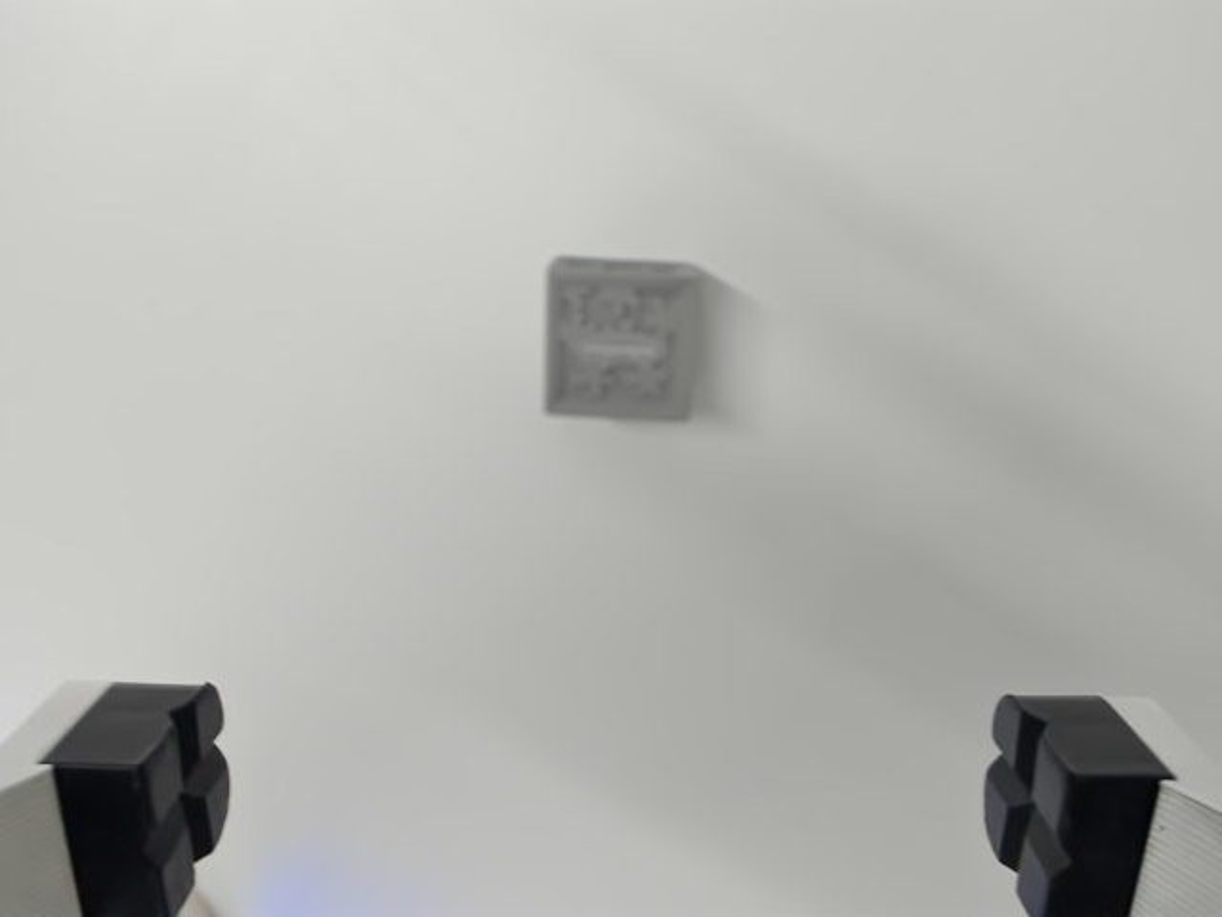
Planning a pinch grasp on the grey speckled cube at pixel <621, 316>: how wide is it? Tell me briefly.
Maybe 5.3 centimetres.
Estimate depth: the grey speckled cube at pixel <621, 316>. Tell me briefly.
Close to 34.9 centimetres.
